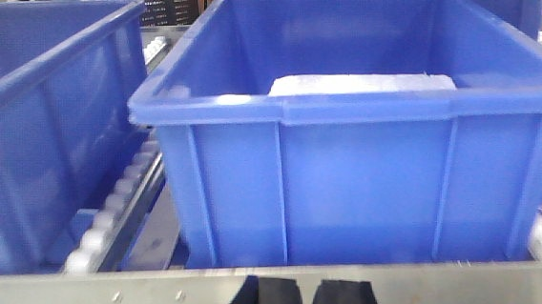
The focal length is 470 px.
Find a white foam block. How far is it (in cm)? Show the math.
Pixel: (296, 85)
Edge pixels: (272, 86), (451, 79)
Span in the image = √((451 − 272)² + (86 − 79)²) = 179 px
True span ≈ 24.3 cm
Depth = focal length × true span / span in the image = 470 × 24.3 / 179 = 63.8 cm
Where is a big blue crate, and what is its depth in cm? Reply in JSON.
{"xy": [433, 175], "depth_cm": 39.4}
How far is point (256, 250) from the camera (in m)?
0.440
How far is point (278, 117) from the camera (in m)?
0.350
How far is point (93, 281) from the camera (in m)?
0.396
